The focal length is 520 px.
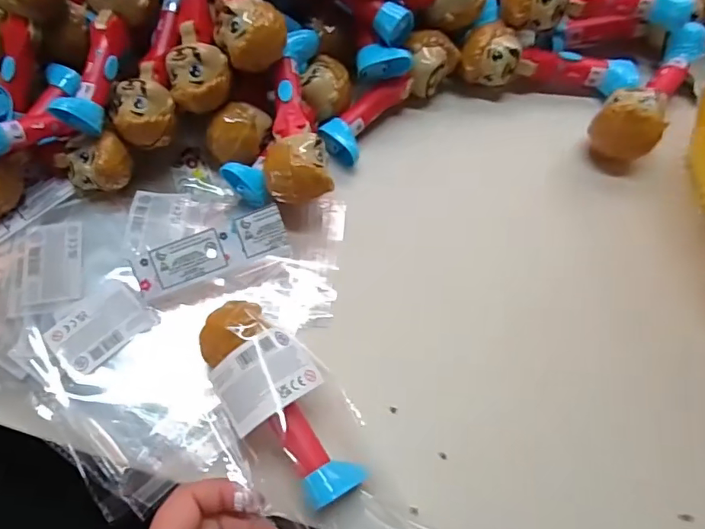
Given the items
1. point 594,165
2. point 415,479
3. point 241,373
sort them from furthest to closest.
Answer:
point 594,165
point 415,479
point 241,373

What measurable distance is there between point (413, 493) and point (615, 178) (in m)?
0.273

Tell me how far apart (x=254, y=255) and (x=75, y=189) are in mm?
150

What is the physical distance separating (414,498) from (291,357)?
10.4 centimetres

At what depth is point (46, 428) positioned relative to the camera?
0.912 feet

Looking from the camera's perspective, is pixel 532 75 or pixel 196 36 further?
pixel 532 75

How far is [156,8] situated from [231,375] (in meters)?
0.266

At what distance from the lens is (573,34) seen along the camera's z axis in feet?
1.494

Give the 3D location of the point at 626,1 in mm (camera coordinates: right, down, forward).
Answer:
(192, -190, 426)

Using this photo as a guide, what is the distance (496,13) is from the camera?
16.75 inches

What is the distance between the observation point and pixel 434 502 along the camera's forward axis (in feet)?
0.977

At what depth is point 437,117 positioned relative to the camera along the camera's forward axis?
0.435 meters

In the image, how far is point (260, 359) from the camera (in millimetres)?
274

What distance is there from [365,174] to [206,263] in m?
0.146

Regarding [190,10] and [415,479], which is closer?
[415,479]

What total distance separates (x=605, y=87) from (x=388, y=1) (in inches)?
7.05

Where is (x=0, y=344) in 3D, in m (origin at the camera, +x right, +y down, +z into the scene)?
(-0.225, 0.051, 0.298)

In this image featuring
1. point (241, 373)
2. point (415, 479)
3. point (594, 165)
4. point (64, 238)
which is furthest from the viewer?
point (594, 165)

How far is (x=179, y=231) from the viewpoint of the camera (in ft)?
1.161

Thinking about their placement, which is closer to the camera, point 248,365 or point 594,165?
point 248,365

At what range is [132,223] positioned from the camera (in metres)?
0.350

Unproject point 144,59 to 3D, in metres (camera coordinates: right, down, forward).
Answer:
(-0.149, -0.144, 0.354)

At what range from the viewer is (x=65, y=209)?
13.75 inches
